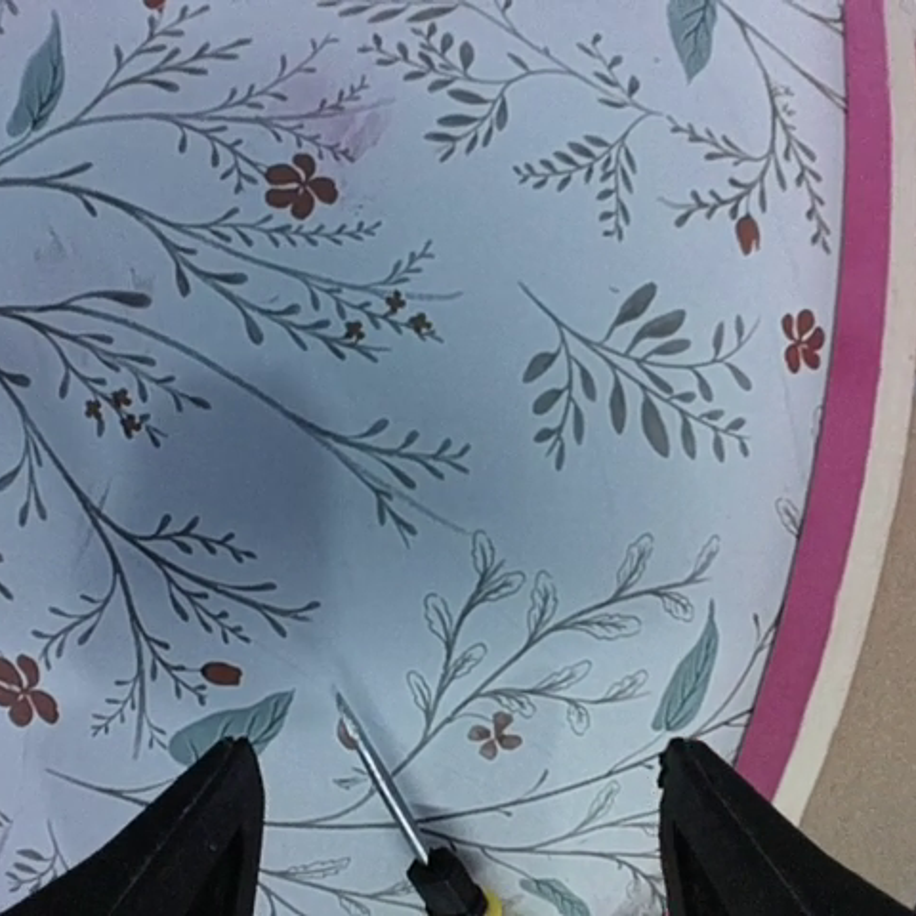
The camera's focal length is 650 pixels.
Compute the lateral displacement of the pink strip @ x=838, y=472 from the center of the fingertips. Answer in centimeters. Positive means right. 9.5
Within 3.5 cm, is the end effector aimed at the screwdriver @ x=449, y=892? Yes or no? no
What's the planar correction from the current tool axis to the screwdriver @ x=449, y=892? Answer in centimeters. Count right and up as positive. -0.2, -5.6
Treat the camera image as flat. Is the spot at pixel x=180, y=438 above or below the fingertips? above
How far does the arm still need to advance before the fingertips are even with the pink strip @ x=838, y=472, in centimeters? 6.6
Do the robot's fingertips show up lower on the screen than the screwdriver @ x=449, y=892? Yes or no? no
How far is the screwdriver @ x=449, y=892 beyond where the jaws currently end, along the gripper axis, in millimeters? 6
